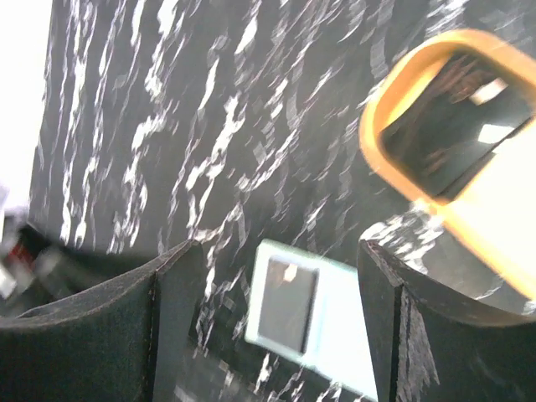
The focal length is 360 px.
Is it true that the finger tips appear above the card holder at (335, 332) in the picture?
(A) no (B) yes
B
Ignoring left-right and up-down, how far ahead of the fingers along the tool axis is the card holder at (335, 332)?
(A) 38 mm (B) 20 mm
A
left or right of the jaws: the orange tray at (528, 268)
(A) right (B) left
A
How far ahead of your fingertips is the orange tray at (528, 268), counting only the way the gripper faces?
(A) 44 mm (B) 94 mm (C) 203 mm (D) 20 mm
A
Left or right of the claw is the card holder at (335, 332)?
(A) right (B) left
A
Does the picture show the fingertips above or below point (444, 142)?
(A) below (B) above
A
